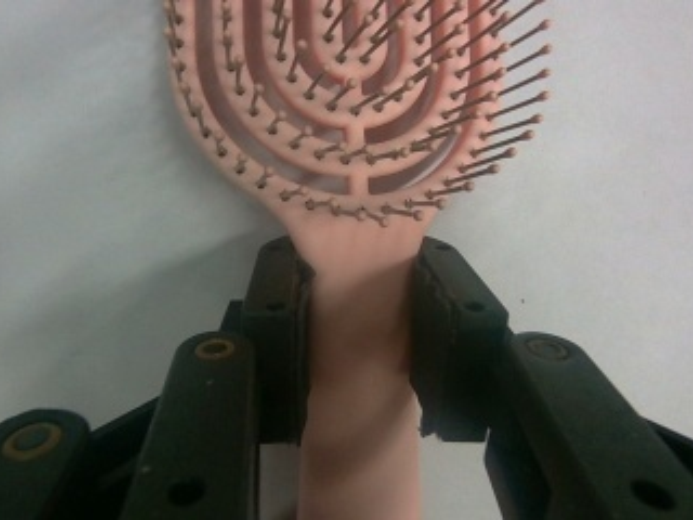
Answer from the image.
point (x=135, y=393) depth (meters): 0.102
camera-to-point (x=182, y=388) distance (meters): 0.061
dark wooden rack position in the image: dark wooden rack not visible
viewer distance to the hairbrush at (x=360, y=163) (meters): 0.085
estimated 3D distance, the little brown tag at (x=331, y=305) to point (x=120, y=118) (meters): not in view
